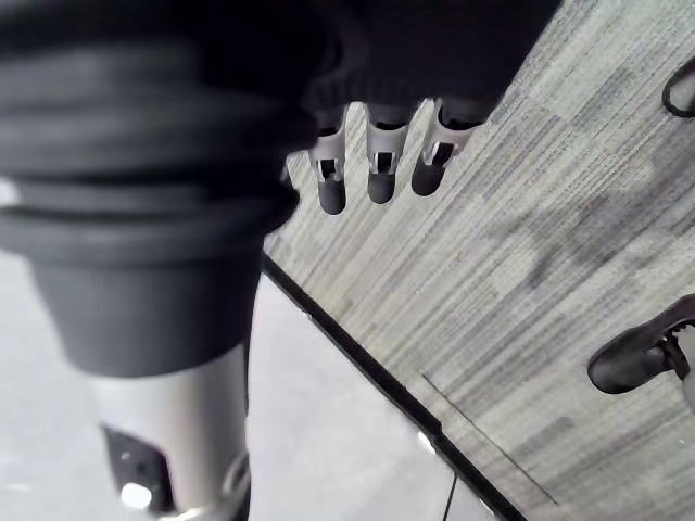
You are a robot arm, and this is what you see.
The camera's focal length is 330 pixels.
Comparing the surface at (446,497) with the surface at (98,391), the object at greater depth is the surface at (446,497).
Comparing the surface at (586,272) with the surface at (406,316), the object at greater depth is the surface at (406,316).
In the real scene, the surface at (98,391) and the surface at (586,272) are separated by 63.0 cm, point to point.
The depth of the surface at (399,503) is 52.9 cm.
